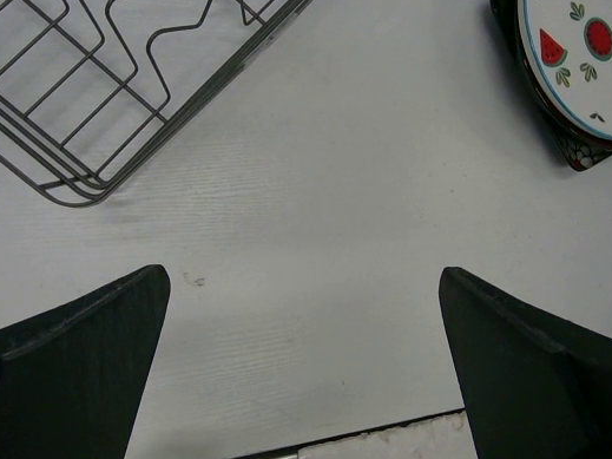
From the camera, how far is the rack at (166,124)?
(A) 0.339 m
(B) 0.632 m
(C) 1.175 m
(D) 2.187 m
A
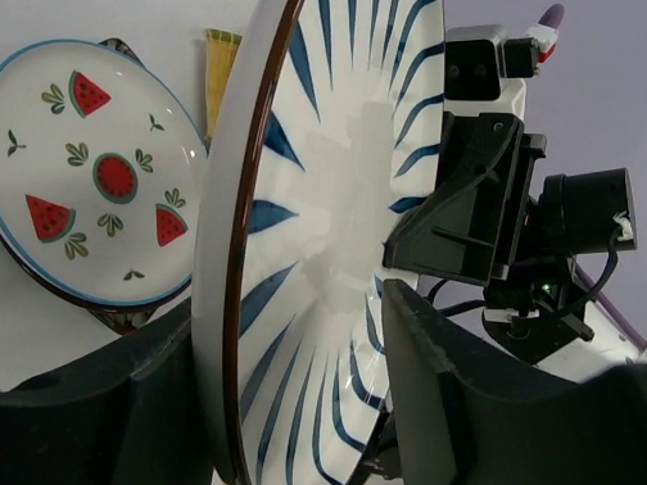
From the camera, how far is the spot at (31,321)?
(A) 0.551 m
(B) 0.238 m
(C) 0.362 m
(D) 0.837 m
C
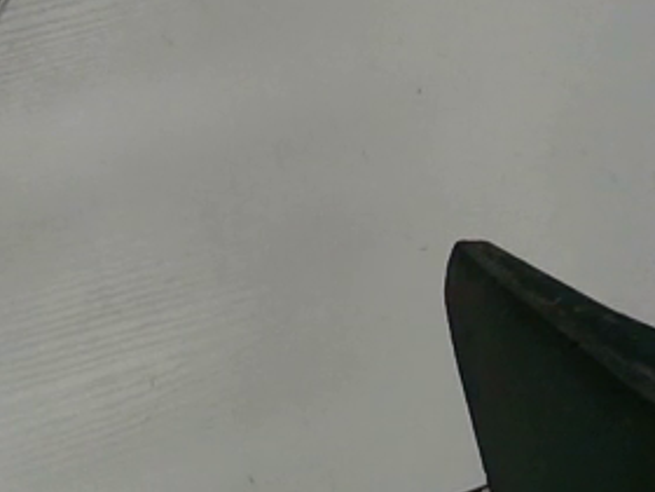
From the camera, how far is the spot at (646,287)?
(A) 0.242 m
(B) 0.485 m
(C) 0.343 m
B
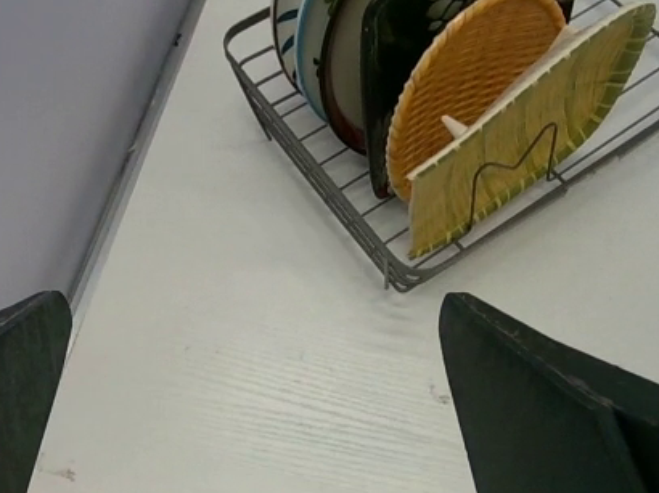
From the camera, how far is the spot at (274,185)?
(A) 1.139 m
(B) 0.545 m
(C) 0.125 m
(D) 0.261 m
B
